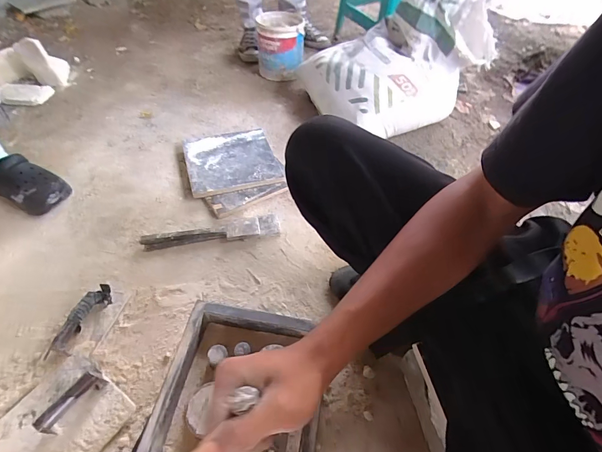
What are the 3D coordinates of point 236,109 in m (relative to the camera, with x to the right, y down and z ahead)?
(-0.217, -0.388, 1.124)

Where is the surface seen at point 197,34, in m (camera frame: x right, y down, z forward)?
(-0.443, -0.819, 1.446)

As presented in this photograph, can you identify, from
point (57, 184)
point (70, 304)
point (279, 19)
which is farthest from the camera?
point (279, 19)

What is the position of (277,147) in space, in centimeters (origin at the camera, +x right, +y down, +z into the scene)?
(-7.3, -24.7, 104.9)

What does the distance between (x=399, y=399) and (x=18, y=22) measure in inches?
78.03

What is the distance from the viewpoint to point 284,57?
123.8 centimetres

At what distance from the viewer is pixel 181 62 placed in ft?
4.29

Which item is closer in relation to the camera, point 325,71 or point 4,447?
point 4,447

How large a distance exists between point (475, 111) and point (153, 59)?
124.8cm

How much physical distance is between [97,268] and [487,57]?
48.44 inches

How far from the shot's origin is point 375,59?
989 millimetres

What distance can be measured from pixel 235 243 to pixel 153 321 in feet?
0.79

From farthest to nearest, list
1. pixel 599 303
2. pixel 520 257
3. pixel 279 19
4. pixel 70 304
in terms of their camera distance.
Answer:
pixel 279 19, pixel 70 304, pixel 520 257, pixel 599 303

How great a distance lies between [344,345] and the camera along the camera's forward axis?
0.935 feet

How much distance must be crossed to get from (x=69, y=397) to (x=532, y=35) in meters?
2.33

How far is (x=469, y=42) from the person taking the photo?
42.27 inches

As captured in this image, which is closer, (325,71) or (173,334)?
(173,334)

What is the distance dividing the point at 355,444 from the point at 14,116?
131.2cm

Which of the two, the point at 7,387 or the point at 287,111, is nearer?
the point at 7,387

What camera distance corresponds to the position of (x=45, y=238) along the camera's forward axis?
2.564ft

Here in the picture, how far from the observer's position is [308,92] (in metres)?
1.13

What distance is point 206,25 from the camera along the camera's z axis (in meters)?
1.50

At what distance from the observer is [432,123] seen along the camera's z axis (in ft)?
3.66
